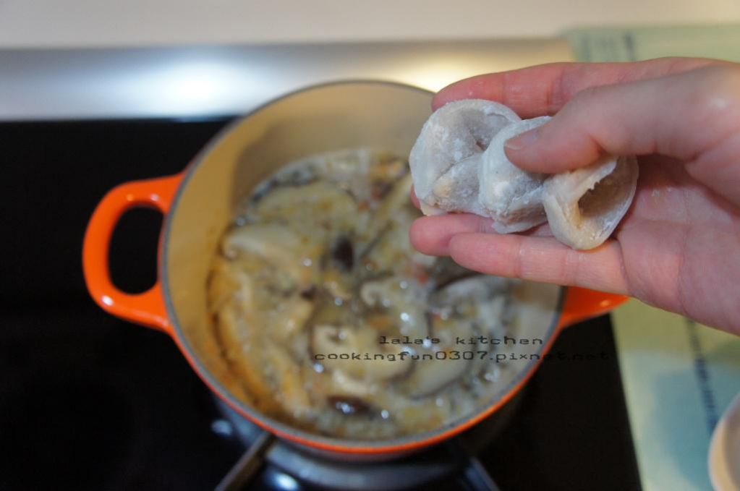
Can I get the width of the pot rim in centimetres? Just the number.

15.3

what depth is the pot rim at
Answer in centimetres. Just the number.

35.8

How far into the scene is the sliced mushroom at (309, 205), counting from the camera in centimetres? Just the number.

48.3

Need to know how long the sliced mushroom at (309, 205) is before moving on. Answer in centimetres. Just the number.

5.4

Along its longest axis, how long is the enamel cast iron pot at (216, 204) in centimetres? Just the number.

25.7

Estimate depth: the pot handle at (101, 243). Answer in centimetres. Just the number.

39.9

